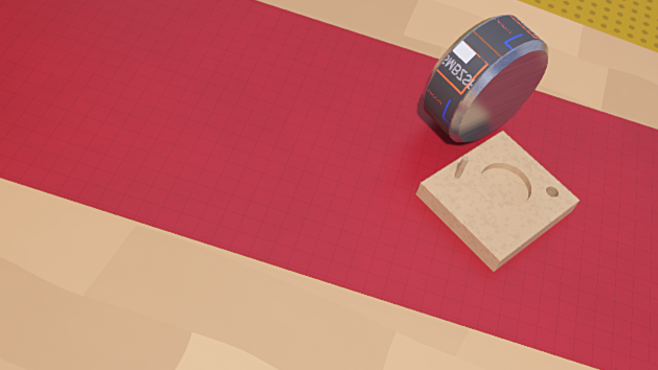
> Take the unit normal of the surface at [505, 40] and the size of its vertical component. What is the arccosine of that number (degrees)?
8°.
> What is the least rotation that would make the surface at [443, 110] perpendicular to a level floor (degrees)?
4°.
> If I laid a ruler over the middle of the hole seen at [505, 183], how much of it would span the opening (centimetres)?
3 centimeters.
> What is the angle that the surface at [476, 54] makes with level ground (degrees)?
35°.
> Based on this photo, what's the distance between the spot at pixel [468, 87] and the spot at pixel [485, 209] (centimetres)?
8 centimeters.
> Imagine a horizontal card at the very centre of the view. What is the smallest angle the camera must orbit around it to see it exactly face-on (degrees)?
38°.
